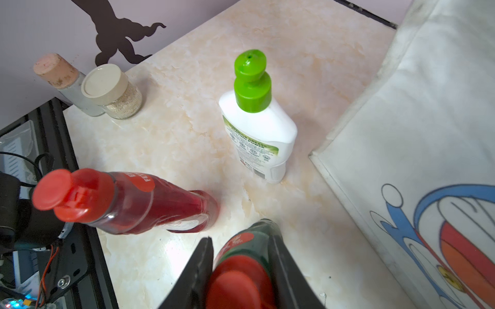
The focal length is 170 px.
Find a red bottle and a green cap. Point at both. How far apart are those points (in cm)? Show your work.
Red bottle: pixel (122, 203), depth ≈ 11.7 cm
Green cap: pixel (253, 80), depth ≈ 12.5 cm
Offset in the image plane ≈ 12.0 cm
Depth offset = 12.5 − 11.7 = 0.8 cm
Distance = √(offset in the image plane² + depth offset²) = √(12.0² + 0.8²) = 12.0 cm
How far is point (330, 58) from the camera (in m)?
0.374
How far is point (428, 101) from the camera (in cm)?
11.8
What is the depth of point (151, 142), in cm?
34.8
